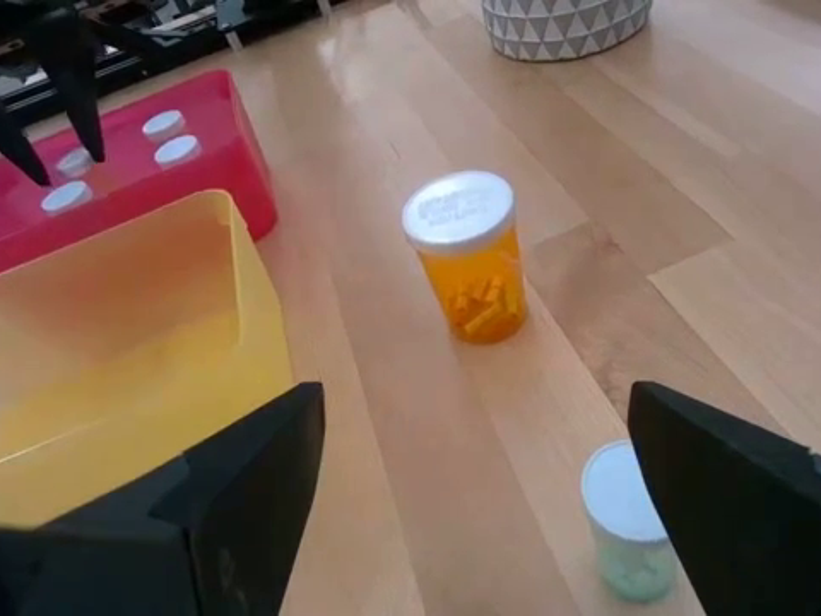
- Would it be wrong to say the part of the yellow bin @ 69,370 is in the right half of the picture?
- yes
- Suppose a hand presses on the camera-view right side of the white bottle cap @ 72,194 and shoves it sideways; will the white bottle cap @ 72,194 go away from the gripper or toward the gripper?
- away from the gripper
